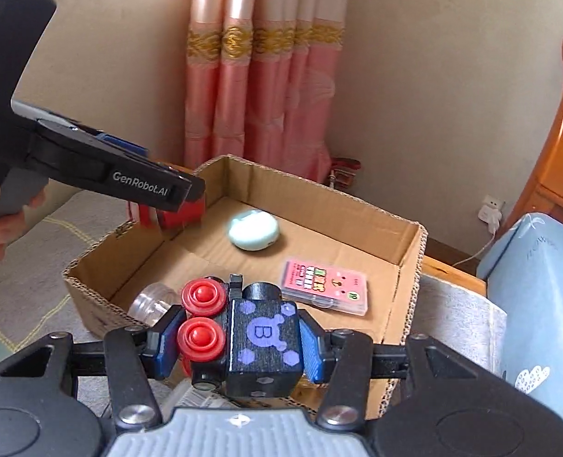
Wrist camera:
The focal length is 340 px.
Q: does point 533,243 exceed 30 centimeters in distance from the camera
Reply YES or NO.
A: YES.
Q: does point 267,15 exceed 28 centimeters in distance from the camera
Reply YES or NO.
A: YES.
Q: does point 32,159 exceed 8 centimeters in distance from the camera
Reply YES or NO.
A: YES.
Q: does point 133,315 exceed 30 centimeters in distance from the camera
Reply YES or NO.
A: NO.
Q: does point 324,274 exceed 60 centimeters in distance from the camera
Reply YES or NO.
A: NO.
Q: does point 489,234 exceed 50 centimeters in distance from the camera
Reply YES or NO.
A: YES.
